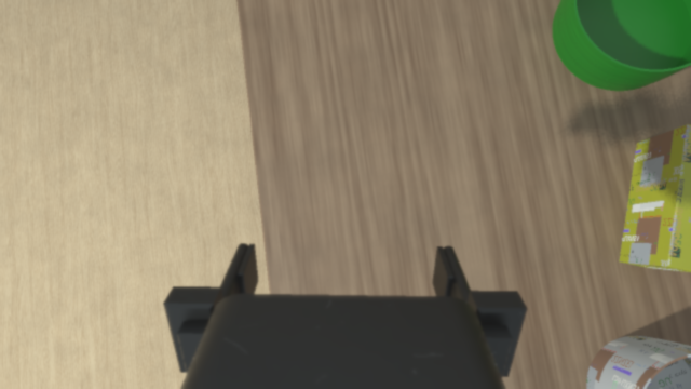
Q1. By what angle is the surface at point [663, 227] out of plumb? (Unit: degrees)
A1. 0°

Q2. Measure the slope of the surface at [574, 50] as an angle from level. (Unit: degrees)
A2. 87°

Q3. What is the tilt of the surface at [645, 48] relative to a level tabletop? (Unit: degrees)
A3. 0°

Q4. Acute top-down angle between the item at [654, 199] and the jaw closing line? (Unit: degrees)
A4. 79°

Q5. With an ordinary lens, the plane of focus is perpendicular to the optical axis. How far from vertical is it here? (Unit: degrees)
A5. 82°

